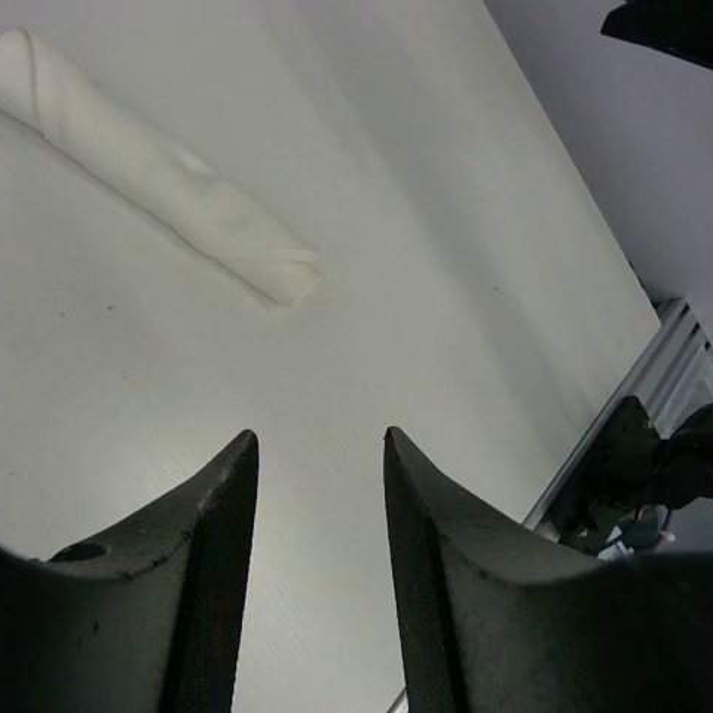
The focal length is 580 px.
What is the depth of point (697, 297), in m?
0.746
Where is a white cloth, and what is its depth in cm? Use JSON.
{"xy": [18, 73], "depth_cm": 34.4}
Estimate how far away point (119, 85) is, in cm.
40.2
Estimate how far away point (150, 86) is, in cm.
41.5
